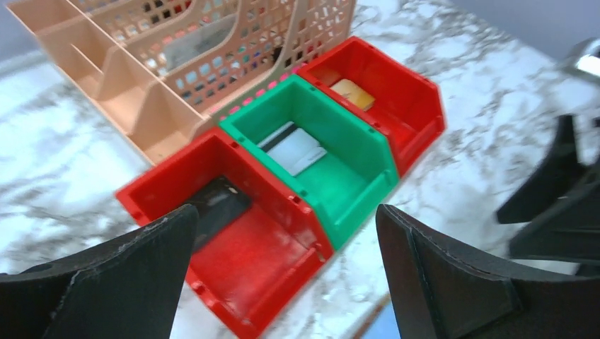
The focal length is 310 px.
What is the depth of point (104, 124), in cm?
41.0
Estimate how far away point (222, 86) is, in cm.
43.8
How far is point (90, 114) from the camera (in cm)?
41.8
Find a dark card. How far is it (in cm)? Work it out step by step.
Position in the image: (215, 205)
Endpoints: (195, 194), (224, 228)
Size in the image = √((224 - 195)² + (228 - 194)²) = 45 px
Real size ≈ 5.4 cm
Distance = focal length · real size / size in the image = 310 · 5.4 / 45 = 37.2 cm
